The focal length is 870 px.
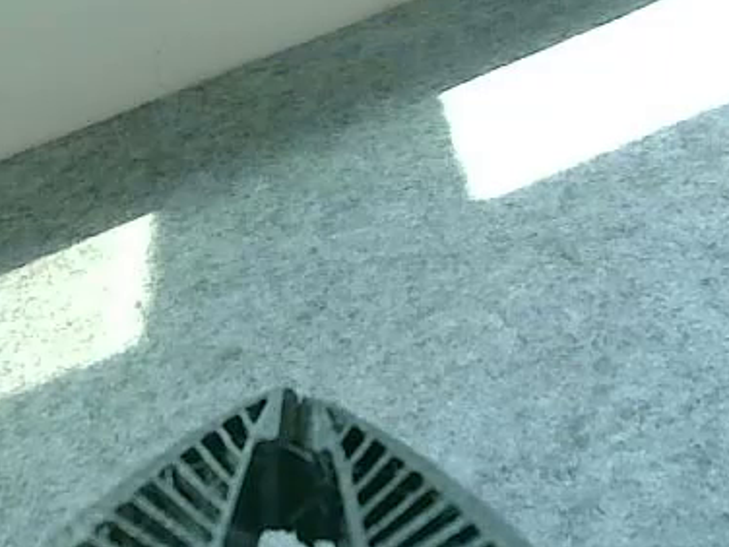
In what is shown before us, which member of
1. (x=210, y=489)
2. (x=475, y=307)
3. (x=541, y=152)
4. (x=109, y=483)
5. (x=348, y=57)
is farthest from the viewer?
(x=348, y=57)

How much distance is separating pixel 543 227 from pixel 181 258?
143mm

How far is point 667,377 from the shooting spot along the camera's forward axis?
25.6 centimetres

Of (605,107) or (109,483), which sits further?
(605,107)

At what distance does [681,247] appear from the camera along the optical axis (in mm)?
295

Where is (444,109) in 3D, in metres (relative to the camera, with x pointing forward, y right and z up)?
(0.394, 0.037, 0.074)

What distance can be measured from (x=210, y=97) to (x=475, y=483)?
0.279m

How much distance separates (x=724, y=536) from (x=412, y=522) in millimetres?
146

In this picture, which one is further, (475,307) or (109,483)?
(475,307)

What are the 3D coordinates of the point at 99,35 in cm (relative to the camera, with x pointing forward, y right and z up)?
(43.3, -13.2, 11.9)

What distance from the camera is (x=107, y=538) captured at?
99mm

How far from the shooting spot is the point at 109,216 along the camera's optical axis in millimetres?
384

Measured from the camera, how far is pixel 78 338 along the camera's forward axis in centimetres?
32.5

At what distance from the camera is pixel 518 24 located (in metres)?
0.442

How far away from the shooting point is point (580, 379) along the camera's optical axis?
0.262 metres

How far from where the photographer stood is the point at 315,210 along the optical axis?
0.356 m

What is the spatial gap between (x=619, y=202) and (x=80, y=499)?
0.209 meters

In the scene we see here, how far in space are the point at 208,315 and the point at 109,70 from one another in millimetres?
188

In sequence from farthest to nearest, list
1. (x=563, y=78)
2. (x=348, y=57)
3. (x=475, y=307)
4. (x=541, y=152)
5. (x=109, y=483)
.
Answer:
(x=348, y=57), (x=563, y=78), (x=541, y=152), (x=475, y=307), (x=109, y=483)

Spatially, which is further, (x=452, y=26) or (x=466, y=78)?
(x=452, y=26)

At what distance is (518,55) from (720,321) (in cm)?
19.5

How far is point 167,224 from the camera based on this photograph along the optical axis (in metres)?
0.371

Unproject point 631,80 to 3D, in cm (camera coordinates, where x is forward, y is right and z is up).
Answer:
(38.1, 11.6, 8.4)
